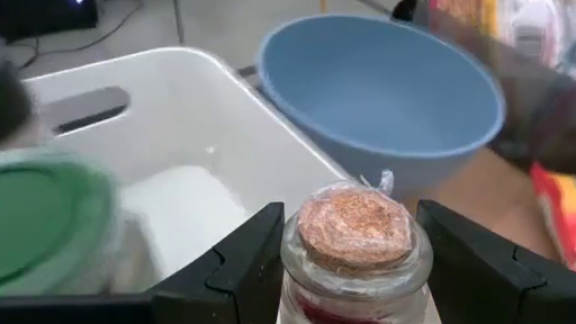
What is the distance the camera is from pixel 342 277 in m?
0.083

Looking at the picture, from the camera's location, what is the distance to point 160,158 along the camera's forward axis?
222 mm

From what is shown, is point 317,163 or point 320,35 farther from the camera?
point 320,35

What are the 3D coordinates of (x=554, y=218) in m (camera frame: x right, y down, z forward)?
(0.160, 0.034, 0.208)

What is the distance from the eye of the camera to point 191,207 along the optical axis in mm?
219

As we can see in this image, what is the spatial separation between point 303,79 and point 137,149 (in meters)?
0.119

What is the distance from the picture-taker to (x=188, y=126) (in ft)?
0.702

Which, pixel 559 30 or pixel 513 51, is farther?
pixel 559 30

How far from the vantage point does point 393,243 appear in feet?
0.280

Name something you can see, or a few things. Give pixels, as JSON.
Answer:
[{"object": "small glass spice jar", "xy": [353, 253]}]

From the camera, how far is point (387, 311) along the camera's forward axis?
8.2 cm

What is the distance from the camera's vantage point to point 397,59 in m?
0.266

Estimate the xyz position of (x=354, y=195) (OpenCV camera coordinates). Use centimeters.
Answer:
(1.9, 0.9, 10.0)

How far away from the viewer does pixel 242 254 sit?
74mm

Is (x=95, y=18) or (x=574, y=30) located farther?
(x=95, y=18)

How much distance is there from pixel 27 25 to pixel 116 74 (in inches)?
84.97

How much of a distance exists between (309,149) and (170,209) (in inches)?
4.15

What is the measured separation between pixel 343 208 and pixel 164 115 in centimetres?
14.2
